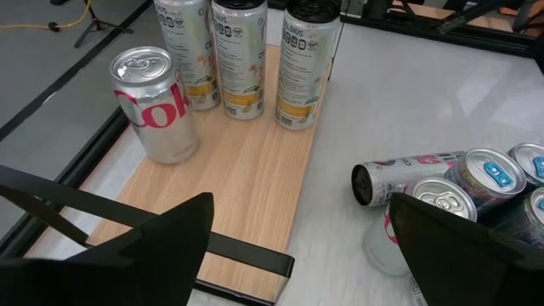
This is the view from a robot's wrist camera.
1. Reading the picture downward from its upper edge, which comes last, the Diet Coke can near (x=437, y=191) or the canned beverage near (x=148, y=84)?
the Diet Coke can
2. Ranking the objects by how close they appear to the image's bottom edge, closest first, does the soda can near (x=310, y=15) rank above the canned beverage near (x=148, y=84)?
no
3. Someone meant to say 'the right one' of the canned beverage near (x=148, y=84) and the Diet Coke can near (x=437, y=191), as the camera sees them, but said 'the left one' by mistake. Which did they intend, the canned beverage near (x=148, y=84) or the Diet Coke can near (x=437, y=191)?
the Diet Coke can
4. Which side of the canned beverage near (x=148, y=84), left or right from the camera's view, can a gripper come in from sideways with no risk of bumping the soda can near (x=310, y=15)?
left
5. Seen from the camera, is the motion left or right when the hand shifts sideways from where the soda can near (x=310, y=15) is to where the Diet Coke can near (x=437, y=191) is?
right
